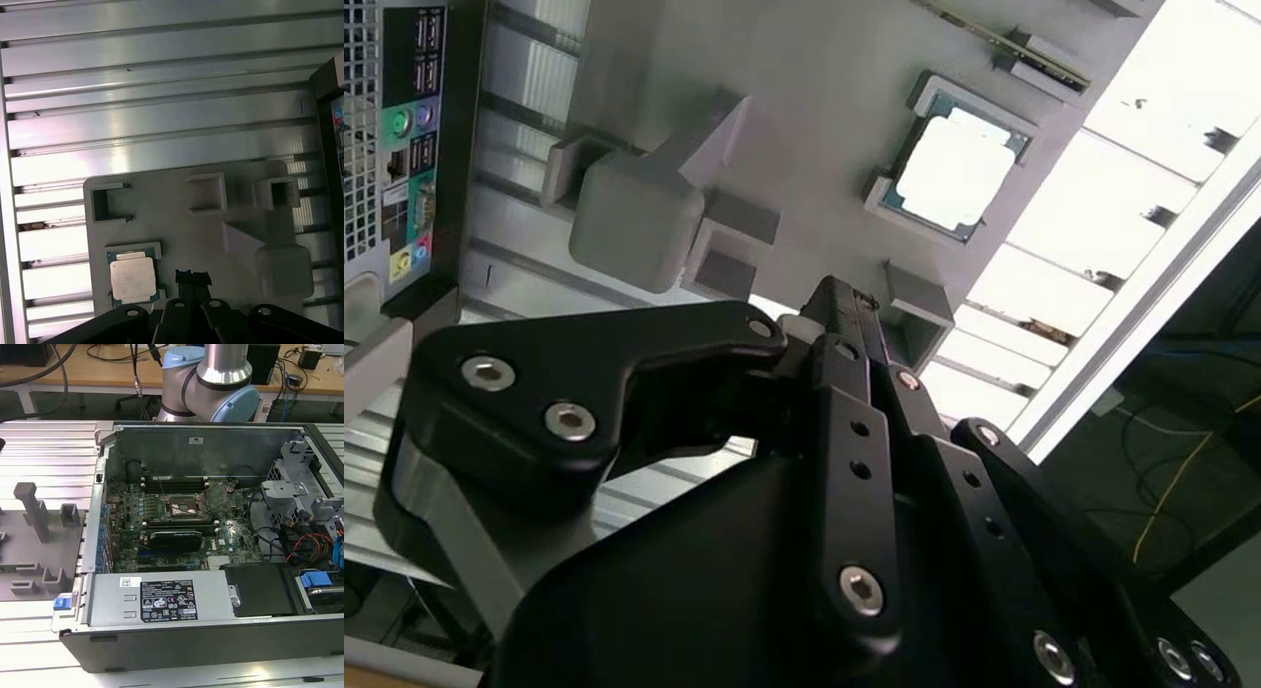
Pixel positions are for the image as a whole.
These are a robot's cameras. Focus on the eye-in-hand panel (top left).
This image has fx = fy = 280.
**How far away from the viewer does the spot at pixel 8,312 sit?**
around 11.6 inches

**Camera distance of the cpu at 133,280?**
around 10.9 inches

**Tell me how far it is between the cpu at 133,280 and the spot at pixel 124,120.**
around 6.5 inches

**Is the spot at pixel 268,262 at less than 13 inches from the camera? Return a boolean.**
true

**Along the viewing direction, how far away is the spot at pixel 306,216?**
around 12.0 inches

